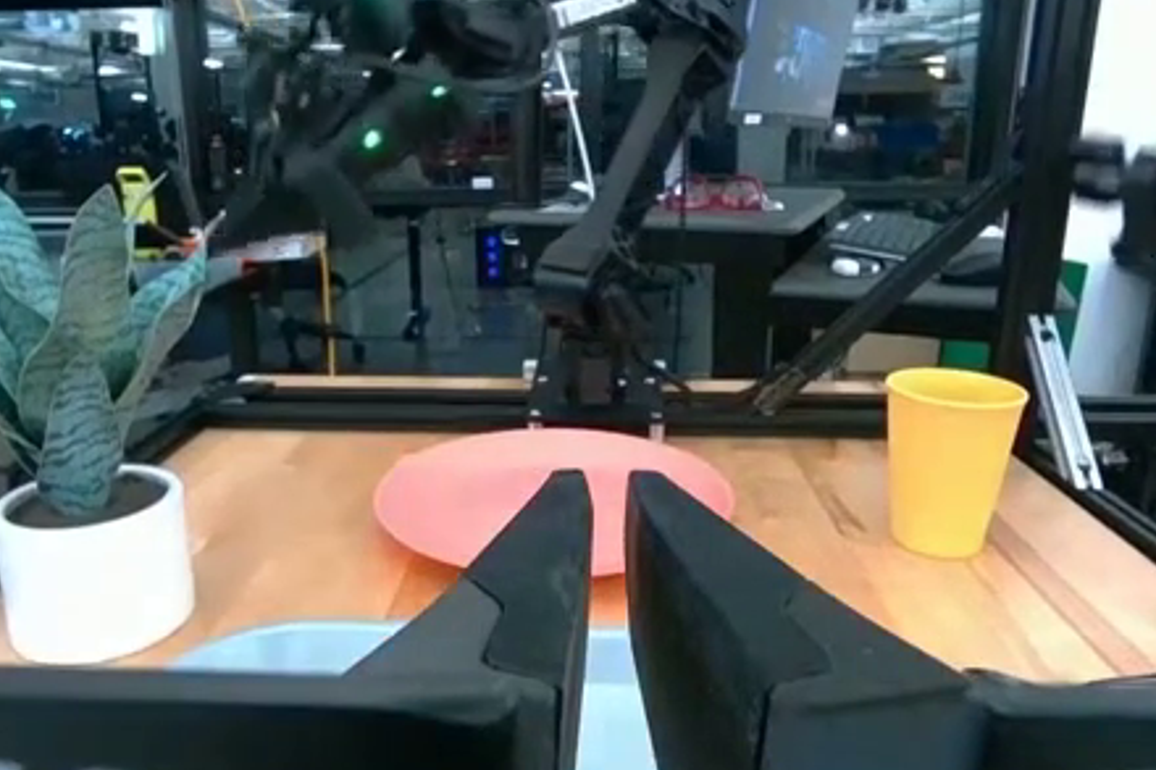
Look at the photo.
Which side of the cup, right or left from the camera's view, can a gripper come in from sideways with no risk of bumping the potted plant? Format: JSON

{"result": "right"}

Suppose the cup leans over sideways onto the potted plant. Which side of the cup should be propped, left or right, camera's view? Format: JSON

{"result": "left"}

